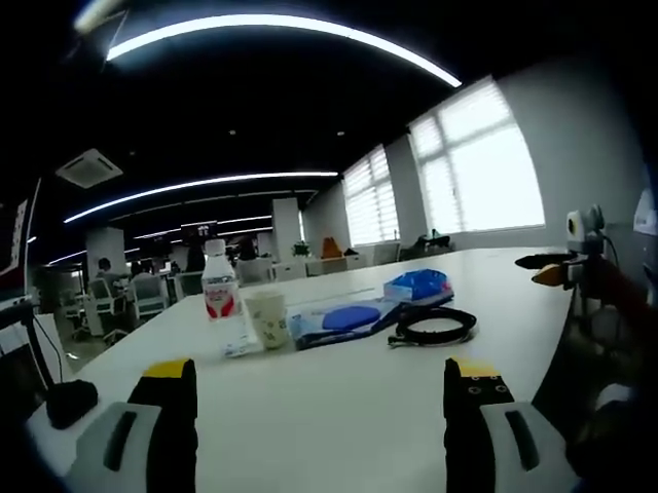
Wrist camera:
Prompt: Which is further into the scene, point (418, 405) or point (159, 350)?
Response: point (159, 350)

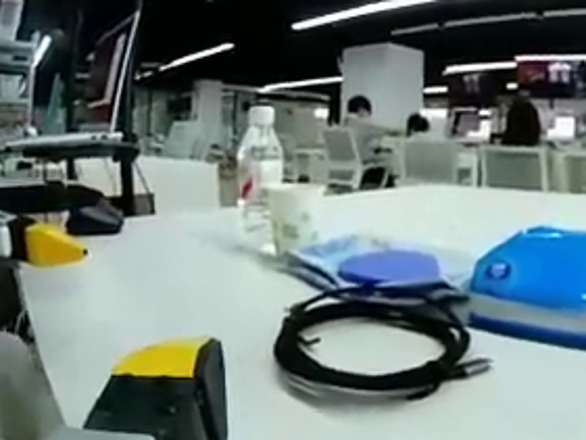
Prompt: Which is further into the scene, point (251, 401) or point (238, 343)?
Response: point (238, 343)

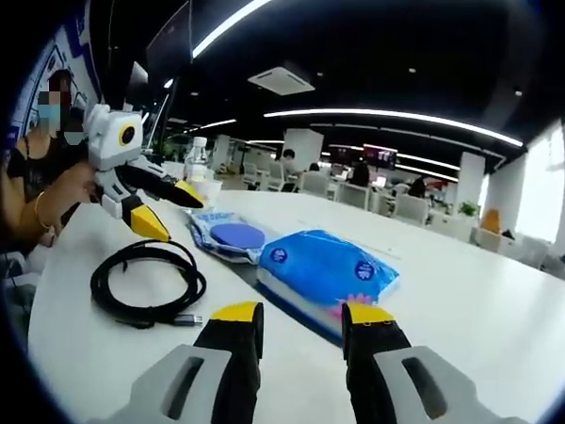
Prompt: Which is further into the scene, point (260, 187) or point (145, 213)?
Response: point (260, 187)

